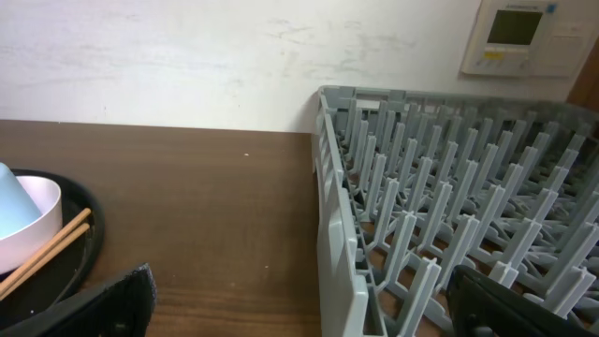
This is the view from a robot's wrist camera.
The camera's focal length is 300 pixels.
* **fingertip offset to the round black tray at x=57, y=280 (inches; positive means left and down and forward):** (9, 6, 5)
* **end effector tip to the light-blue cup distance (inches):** 13
